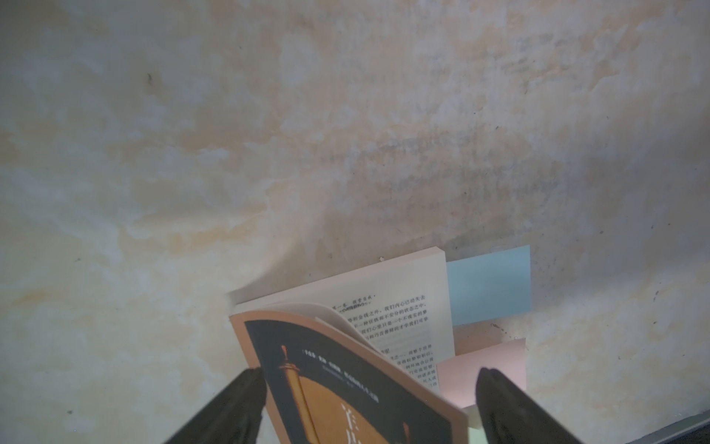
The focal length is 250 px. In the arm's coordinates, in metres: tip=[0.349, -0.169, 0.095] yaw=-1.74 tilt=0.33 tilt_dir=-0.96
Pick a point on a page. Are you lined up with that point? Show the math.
Page: at (399, 319)
Going straight down, the gripper lands at: (332, 278)
Error right in the picture: about 0.050 m
Error up in the picture: about -0.035 m
Picture right, in the arm's axes = (cos(yaw), sin(yaw)) = (cos(-1.74), sin(-1.74)) = (-0.168, -0.986)
Picture up, in the arm's axes = (-sin(yaw), cos(yaw)) = (0.986, -0.168)
Move = error right * picture right + error up * picture up = 0.050 * (-0.168, -0.986) + (-0.035) * (0.986, -0.168) = (-0.043, -0.043) m
New position = tip + move = (0.349, -0.169) + (-0.043, -0.043) = (0.306, -0.212) m
Distance to move = sqrt((-0.043)^2 + (-0.043)^2) = 0.061 m
Lined up (within 0.02 m)? 0.061 >= 0.02, so no
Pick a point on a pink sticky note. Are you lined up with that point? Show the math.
Pink sticky note: at (462, 375)
Going straight down, the gripper lands at: (332, 278)
Error right in the picture: about 0.111 m
Error up in the picture: about -0.097 m
Picture right, in the arm's axes = (cos(yaw), sin(yaw)) = (cos(-1.74), sin(-1.74)) = (-0.168, -0.986)
Picture up, in the arm's axes = (-sin(yaw), cos(yaw)) = (0.986, -0.168)
Move = error right * picture right + error up * picture up = 0.111 * (-0.168, -0.986) + (-0.097) * (0.986, -0.168) = (-0.114, -0.093) m
New position = tip + move = (0.349, -0.169) + (-0.114, -0.093) = (0.235, -0.262) m
Distance to move = sqrt((-0.114)^2 + (-0.093)^2) = 0.147 m
Lined up (within 0.02 m)? 0.147 >= 0.02, so no
